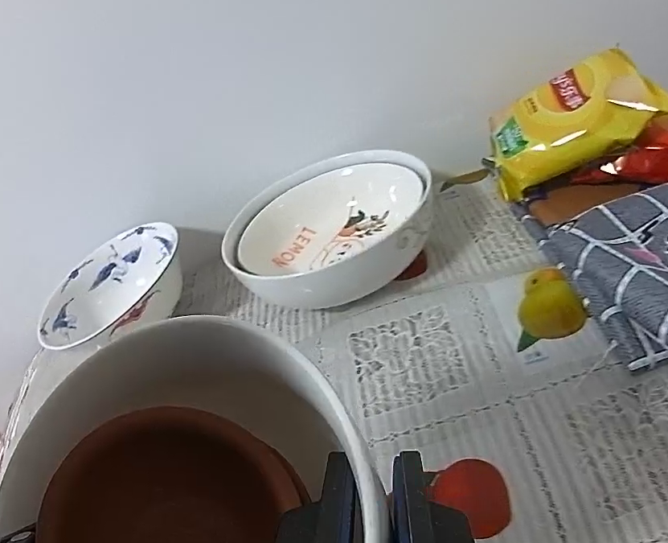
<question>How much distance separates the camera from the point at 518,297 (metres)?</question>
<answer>0.354 m.</answer>
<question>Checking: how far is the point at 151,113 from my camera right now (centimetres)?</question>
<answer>47.8 cm.</answer>
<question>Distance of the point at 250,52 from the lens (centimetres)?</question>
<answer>45.6 cm.</answer>
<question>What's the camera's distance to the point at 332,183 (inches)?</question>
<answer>20.1 in.</answer>
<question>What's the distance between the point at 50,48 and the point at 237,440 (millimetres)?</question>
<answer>497 mm.</answer>
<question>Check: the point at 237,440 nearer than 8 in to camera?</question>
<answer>Yes.</answer>
